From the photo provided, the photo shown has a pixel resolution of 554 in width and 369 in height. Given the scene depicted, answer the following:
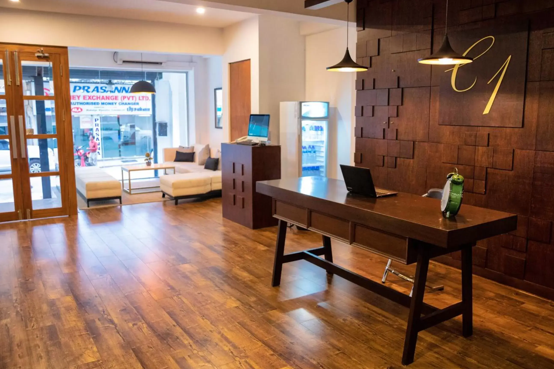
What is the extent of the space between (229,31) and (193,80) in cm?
291

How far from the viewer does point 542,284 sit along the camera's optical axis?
3823 mm

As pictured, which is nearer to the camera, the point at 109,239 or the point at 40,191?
the point at 109,239

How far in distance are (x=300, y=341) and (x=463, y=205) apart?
1.51m

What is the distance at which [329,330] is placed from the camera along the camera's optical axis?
3.25m

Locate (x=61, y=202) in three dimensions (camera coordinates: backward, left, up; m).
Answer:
(-7.11, 3.47, -0.29)

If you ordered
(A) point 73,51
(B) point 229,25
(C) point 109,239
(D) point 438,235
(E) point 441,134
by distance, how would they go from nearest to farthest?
(D) point 438,235
(E) point 441,134
(C) point 109,239
(B) point 229,25
(A) point 73,51

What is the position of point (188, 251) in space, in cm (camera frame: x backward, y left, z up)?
(-515, 103, -79)

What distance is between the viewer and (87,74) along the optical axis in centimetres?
1048

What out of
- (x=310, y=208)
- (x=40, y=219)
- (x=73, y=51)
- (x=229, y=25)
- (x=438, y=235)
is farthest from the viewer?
(x=73, y=51)

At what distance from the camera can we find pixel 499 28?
395 cm

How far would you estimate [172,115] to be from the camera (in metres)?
11.8

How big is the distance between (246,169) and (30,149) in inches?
136

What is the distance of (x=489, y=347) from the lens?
3.01m

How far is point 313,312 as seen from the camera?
139 inches

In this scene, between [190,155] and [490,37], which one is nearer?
[490,37]

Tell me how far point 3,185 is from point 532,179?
699cm

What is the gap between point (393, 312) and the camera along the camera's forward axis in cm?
354

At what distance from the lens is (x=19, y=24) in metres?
6.55

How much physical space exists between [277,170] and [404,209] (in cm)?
337

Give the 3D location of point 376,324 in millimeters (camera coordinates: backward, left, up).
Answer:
(-3336, -762, -1074)

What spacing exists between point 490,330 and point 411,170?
210cm

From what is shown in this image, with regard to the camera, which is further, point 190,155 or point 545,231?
point 190,155
